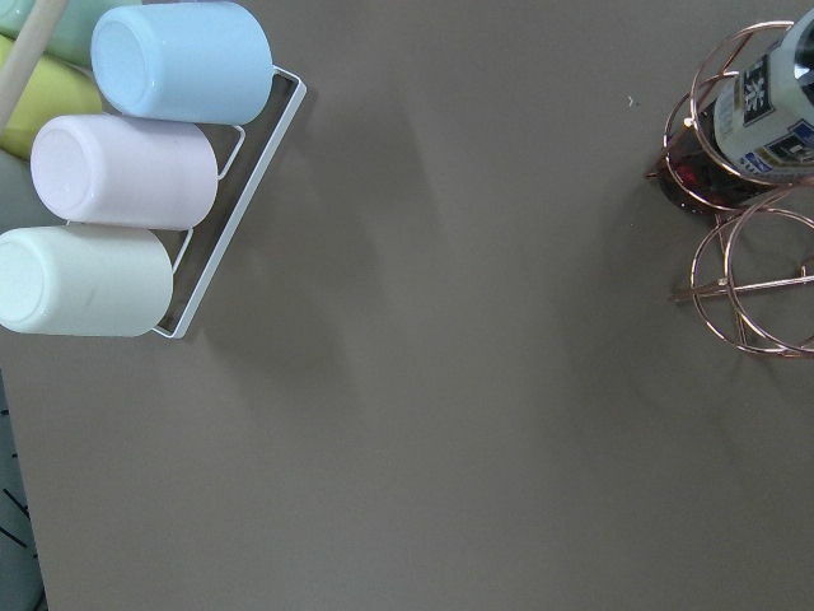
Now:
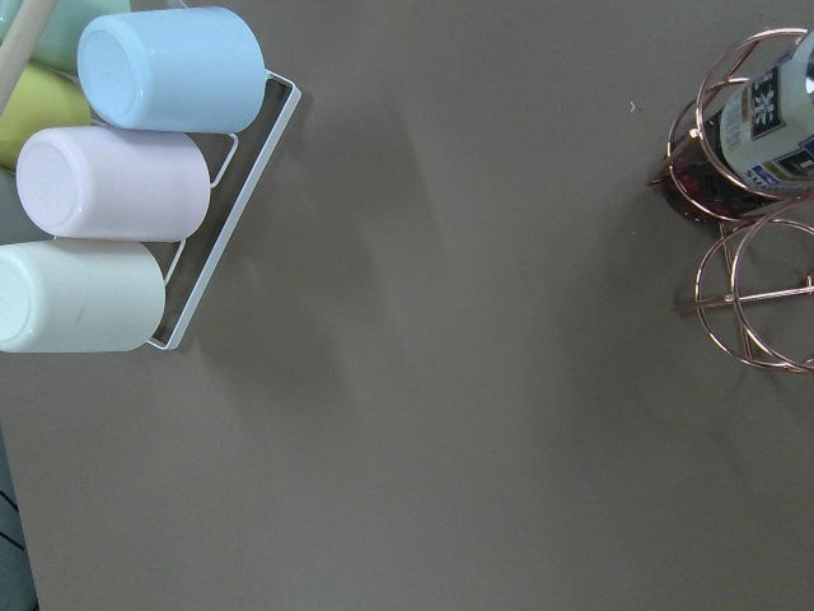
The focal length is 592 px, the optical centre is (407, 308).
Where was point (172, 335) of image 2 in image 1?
[178, 324]
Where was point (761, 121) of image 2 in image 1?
[752, 108]
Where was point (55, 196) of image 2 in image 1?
[68, 182]
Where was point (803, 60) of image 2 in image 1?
[791, 46]
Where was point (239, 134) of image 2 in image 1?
[246, 126]
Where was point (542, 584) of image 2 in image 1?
[541, 569]
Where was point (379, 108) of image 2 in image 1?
[383, 103]
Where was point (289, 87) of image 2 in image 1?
[295, 82]
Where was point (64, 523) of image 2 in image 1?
[70, 509]
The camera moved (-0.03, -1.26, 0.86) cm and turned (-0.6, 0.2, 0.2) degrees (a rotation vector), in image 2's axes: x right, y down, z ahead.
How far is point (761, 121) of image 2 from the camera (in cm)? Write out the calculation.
Same point in image 1: (752, 108)
Lens distortion: small
With the camera's turn undone = (752, 108) rotated by (0.6, -0.2, -0.2) degrees = (750, 100)
Shift in y = 100 − 121 = -21 px
Pixels from centre = 100 − 308 = -208 px
Depth = (focal length × move down − pixels from centre × move ahead) / shift = (592 × (-1.26) − (-208) × 0.86) / (-21) = (-745.92 − (-178.88)) / (-21) = -567.04 / (-21) = 27.0 cm
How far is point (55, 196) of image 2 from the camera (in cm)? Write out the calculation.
Same point in image 1: (68, 182)
Lens distortion: small
With the camera's turn undone = (68, 182) rotated by (0.6, -0.2, -0.2) degrees = (64, 176)
Shift in y = 176 − 196 = -20 px
Pixels from centre = 176 − 308 = -132 px
Depth = (focal length × move down − pixels from centre × move ahead) / shift = (592 × (-1.26) − (-132) × 0.86) / (-20) = (-745.92 − (-113.52)) / (-20) = -632.4 / (-20) = 31.6 cm
